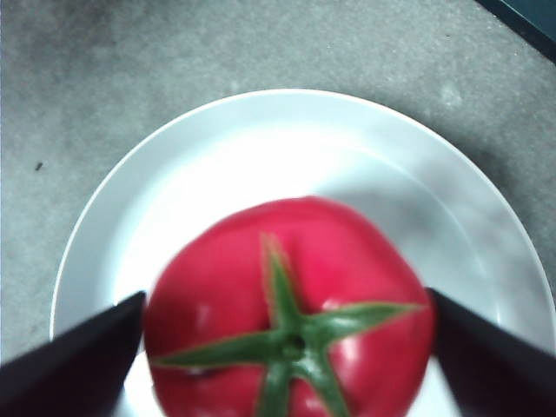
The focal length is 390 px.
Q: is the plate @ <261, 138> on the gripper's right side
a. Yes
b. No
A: b.
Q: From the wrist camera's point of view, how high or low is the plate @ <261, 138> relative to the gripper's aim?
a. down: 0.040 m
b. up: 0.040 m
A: b.
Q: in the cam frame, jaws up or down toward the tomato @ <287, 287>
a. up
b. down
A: a.
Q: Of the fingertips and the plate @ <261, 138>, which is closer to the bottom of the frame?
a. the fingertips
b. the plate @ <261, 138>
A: a.
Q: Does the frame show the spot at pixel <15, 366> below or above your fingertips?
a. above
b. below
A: b.
